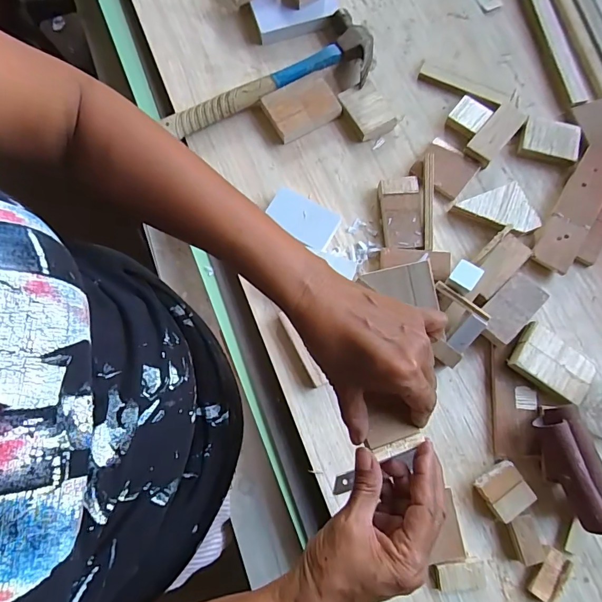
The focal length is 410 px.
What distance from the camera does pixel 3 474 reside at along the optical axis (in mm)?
147

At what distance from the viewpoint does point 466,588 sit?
0.386 meters

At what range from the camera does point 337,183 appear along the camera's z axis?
49.5 cm

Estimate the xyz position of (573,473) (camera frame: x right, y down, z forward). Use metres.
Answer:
(0.249, 0.157, 0.374)

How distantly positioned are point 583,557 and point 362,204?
1.390 feet

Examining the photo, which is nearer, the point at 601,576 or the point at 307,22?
the point at 601,576

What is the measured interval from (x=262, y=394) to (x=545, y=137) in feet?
1.469

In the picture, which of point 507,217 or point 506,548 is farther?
point 507,217

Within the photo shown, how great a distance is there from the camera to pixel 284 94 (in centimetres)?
50.0

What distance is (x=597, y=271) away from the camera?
1.521 ft

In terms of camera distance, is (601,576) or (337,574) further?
(601,576)

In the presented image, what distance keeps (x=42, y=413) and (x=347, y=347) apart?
0.159 meters

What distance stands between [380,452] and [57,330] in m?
0.214

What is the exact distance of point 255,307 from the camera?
1.516ft

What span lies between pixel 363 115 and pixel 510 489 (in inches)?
17.22

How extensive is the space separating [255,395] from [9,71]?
35.8 cm

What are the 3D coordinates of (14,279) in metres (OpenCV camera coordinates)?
(-0.106, -0.008, 0.152)

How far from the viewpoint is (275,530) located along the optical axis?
443mm

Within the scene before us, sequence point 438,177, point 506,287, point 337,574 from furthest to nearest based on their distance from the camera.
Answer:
point 438,177
point 506,287
point 337,574

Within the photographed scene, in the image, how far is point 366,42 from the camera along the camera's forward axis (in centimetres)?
49.6

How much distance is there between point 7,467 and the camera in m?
0.148

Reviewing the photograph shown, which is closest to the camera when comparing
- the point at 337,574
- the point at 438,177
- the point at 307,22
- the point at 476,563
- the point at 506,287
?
the point at 337,574

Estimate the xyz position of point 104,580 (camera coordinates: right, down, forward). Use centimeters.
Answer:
(-11.7, 16.6, 24.4)
